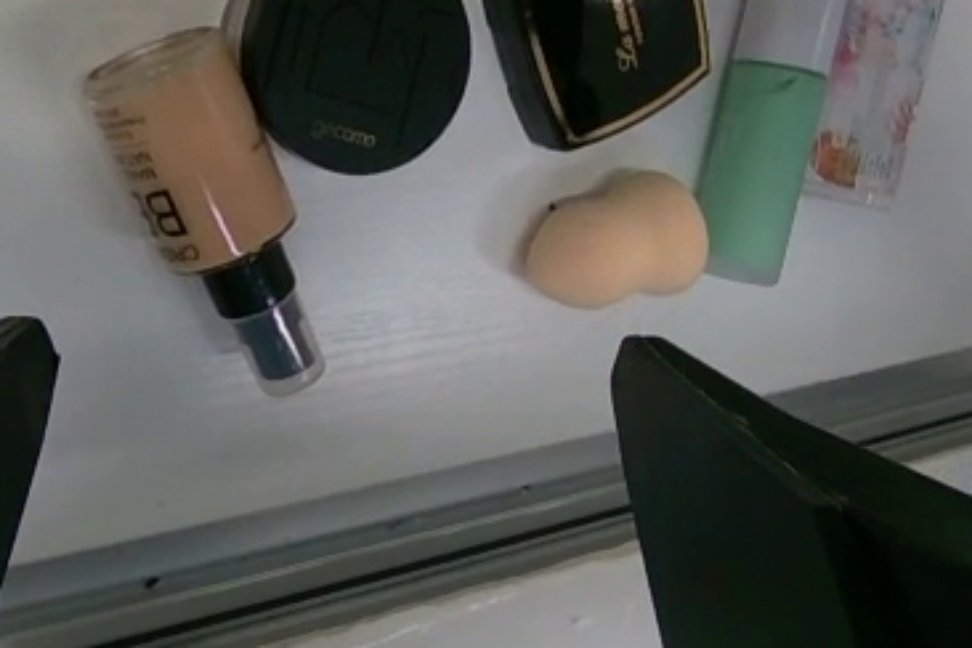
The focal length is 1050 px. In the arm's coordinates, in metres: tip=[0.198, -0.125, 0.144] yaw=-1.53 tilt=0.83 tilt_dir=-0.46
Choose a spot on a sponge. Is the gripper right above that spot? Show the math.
Sponge: pixel (614, 240)
Where the gripper would land: (100, 206)
Gap right in the image ~ 0.145 m
Gap up in the image ~ -0.016 m
Image right, in the arm's axes = (cos(yaw), sin(yaw)) = (cos(-1.53), sin(-1.53)) = (0.041, -0.999)
Image up, in the arm's axes = (-sin(yaw), cos(yaw)) = (0.999, 0.041)
Move = gap right * image right + gap up * image up = 0.145 * (0.041, -0.999) + (-0.016) * (0.999, 0.041) = (-0.010, -0.146) m
New position = tip + move = (0.198, -0.125) + (-0.010, -0.146) = (0.188, -0.271) m
Length of the move = sqrt((-0.010)**2 + (-0.146)**2) = 0.146 m
Lined up (within 0.02 m)? 0.146 >= 0.02, so no
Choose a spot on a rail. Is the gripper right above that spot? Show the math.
Rail: pixel (582, 489)
Where the gripper would land: (100, 206)
Gap right in the image ~ 0.167 m
Gap up in the image ~ -0.114 m
Image right, in the arm's axes = (cos(yaw), sin(yaw)) = (cos(-1.53), sin(-1.53)) = (0.041, -0.999)
Image up, in the arm's axes = (-sin(yaw), cos(yaw)) = (0.999, 0.041)
Move = gap right * image right + gap up * image up = 0.167 * (0.041, -0.999) + (-0.114) * (0.999, 0.041) = (-0.107, -0.172) m
New position = tip + move = (0.198, -0.125) + (-0.107, -0.172) = (0.091, -0.297) m
Length of the move = sqrt((-0.107)**2 + (-0.172)**2) = 0.203 m
Lined up (within 0.02 m)? 0.203 >= 0.02, so no
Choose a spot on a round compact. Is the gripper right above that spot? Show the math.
Round compact: pixel (357, 62)
Where the gripper would land: (100, 206)
Gap right in the image ~ 0.060 m
Gap up in the image ~ 0.038 m
Image right, in the arm's axes = (cos(yaw), sin(yaw)) = (cos(-1.53), sin(-1.53)) = (0.041, -0.999)
Image up, in the arm's axes = (-sin(yaw), cos(yaw)) = (0.999, 0.041)
Move = gap right * image right + gap up * image up = 0.060 * (0.041, -0.999) + 0.038 * (0.999, 0.041) = (0.040, -0.058) m
New position = tip + move = (0.198, -0.125) + (0.040, -0.058) = (0.238, -0.183) m
Length of the move = sqrt(0.040**2 + (-0.058)**2) = 0.070 m
Lined up (within 0.02 m)? 0.070 >= 0.02, so no
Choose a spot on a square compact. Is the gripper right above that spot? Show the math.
Square compact: pixel (596, 17)
Where the gripper would land: (100, 206)
Gap right in the image ~ 0.141 m
Gap up in the image ~ 0.050 m
Image right, in the arm's axes = (cos(yaw), sin(yaw)) = (cos(-1.53), sin(-1.53)) = (0.041, -0.999)
Image up, in the arm's axes = (-sin(yaw), cos(yaw)) = (0.999, 0.041)
Move = gap right * image right + gap up * image up = 0.141 * (0.041, -0.999) + 0.050 * (0.999, 0.041) = (0.056, -0.139) m
New position = tip + move = (0.198, -0.125) + (0.056, -0.139) = (0.254, -0.264) m
Length of the move = sqrt(0.056**2 + (-0.139)**2) = 0.150 m
Lined up (within 0.02 m)? 0.150 >= 0.02, so no
